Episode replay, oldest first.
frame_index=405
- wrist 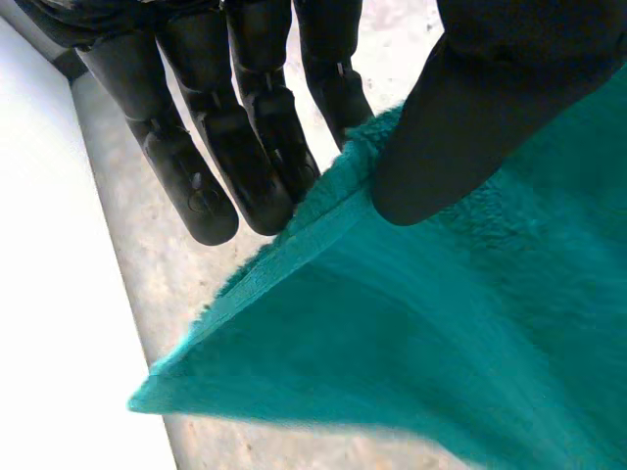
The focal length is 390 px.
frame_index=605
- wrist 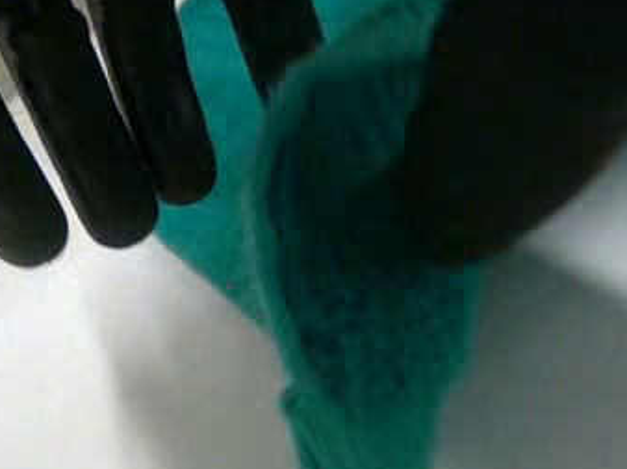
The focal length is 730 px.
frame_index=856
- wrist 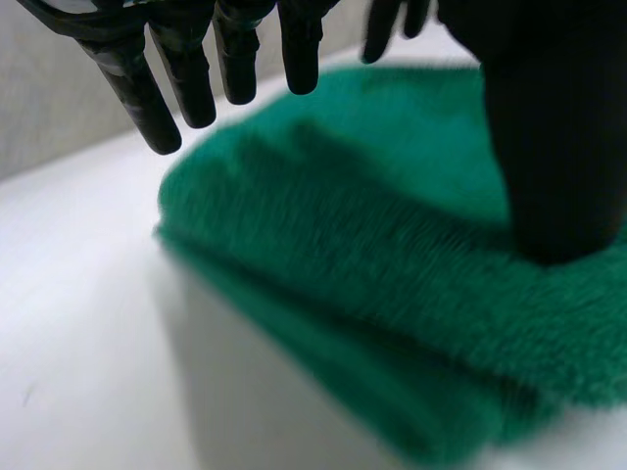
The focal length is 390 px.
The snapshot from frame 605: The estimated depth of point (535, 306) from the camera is 13.7 cm.
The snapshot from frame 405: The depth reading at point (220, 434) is 55.7 cm.
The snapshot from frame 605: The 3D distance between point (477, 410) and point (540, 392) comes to 1.1 cm.
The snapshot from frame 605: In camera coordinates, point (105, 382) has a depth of 20.1 cm.
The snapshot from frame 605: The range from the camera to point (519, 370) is 12.9 cm.
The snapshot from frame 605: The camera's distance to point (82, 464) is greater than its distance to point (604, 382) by 5.8 cm.
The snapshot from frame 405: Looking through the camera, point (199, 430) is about 56.8 cm away.
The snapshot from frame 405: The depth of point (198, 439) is 56.4 cm.
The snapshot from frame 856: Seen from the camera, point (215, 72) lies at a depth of 63.1 cm.
